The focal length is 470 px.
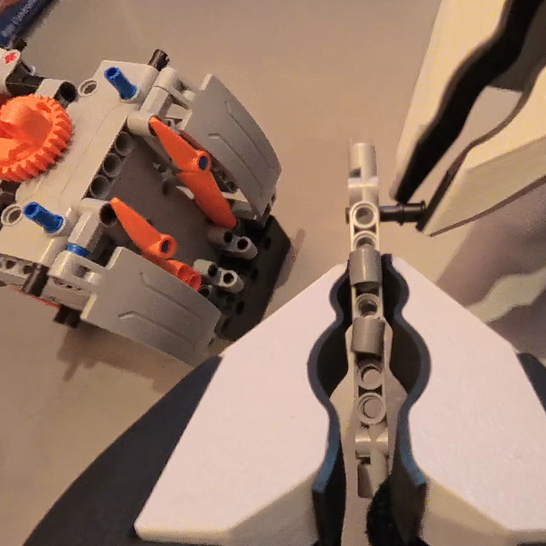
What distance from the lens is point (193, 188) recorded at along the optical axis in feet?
0.604

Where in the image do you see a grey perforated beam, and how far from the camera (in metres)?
(363,225), 0.121 metres

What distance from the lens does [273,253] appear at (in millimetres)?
224

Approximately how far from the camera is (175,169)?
17.6cm

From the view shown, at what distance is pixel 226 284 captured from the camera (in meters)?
0.203

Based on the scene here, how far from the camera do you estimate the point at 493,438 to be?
0.068 meters

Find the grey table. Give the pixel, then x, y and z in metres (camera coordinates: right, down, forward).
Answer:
(345, 8), at (0.048, -0.159, 0.295)

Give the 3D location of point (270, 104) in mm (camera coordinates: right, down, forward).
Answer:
(2, -95, 282)

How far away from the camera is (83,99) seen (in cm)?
17.2

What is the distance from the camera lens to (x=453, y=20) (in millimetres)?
117

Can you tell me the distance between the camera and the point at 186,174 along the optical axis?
0.580 ft

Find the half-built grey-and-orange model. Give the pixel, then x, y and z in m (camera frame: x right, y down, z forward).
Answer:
[74, 201], at (-0.055, -0.020, 0.154)
